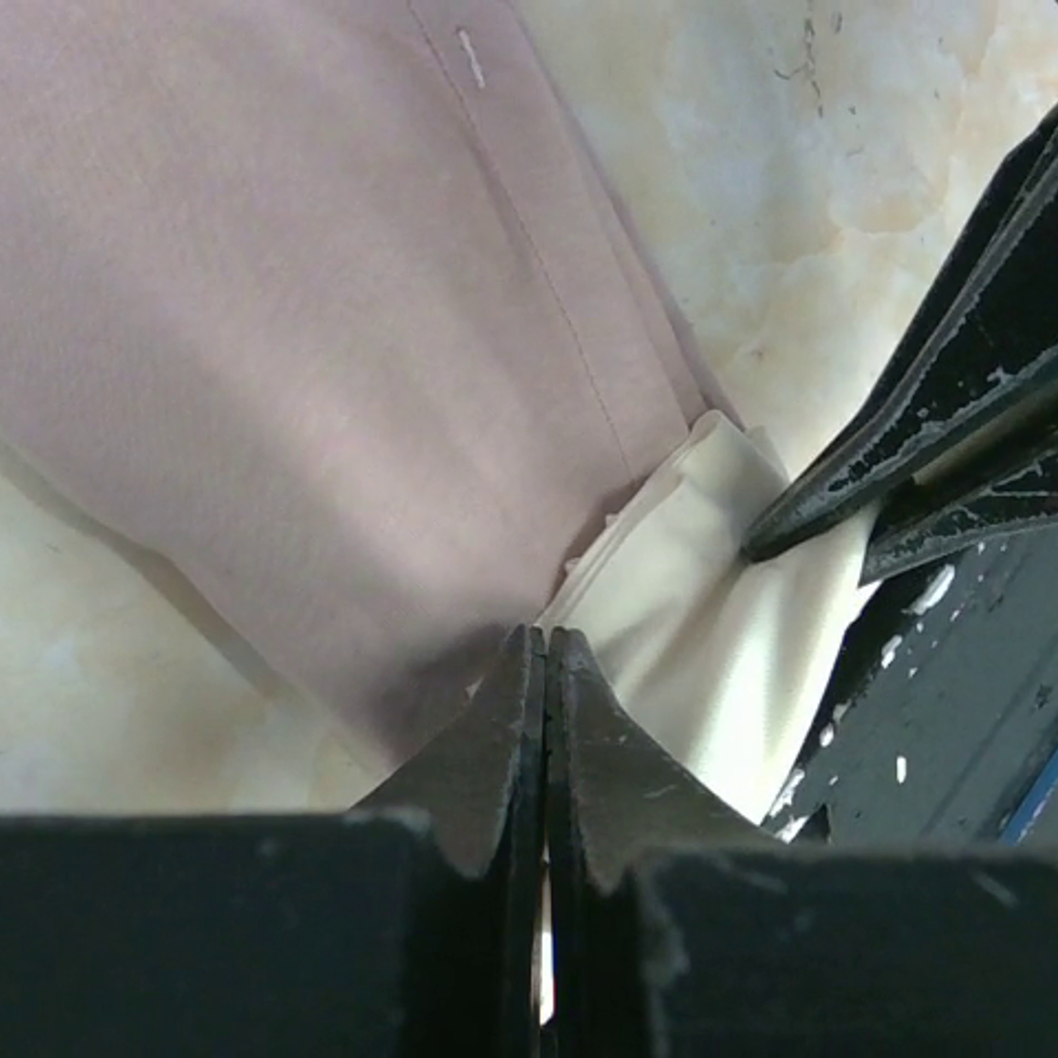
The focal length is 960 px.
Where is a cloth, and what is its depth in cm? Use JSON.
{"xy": [715, 629], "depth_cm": 15.1}
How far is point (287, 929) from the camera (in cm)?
3.2
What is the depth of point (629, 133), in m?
0.161
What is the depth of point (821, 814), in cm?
19.6
